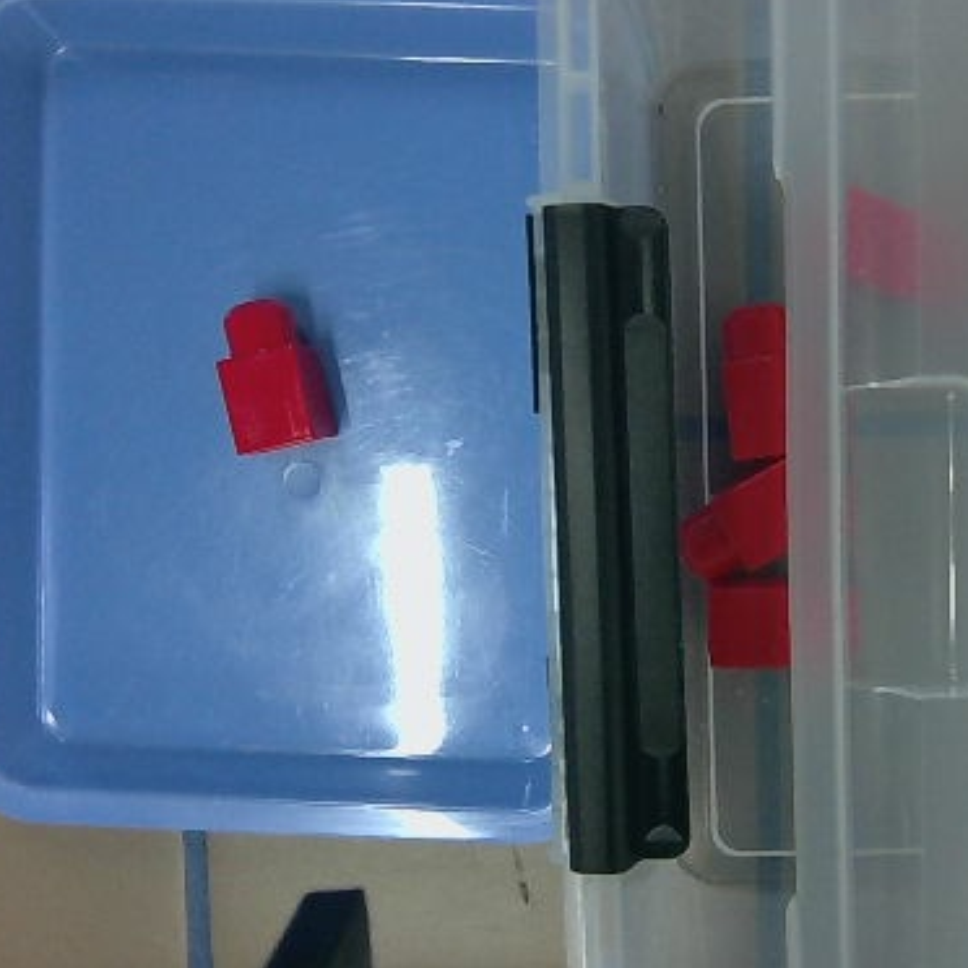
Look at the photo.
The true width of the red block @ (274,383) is 1.5 inches.
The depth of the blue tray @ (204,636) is 19.6 inches.
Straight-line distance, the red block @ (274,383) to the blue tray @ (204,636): 4.4 inches.
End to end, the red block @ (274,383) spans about 2.3 inches.
